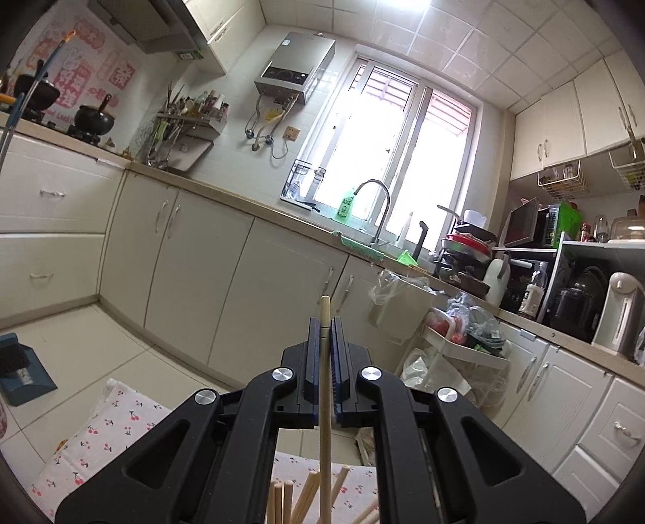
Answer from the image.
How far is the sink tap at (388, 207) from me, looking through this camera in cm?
129.8 cm
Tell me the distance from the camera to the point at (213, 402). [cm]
6.3 cm
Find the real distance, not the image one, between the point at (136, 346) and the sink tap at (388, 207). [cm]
146.7 cm
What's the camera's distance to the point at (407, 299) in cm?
75.7 cm
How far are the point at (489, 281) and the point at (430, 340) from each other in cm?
59.6 cm
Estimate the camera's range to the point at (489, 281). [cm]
103.8 cm
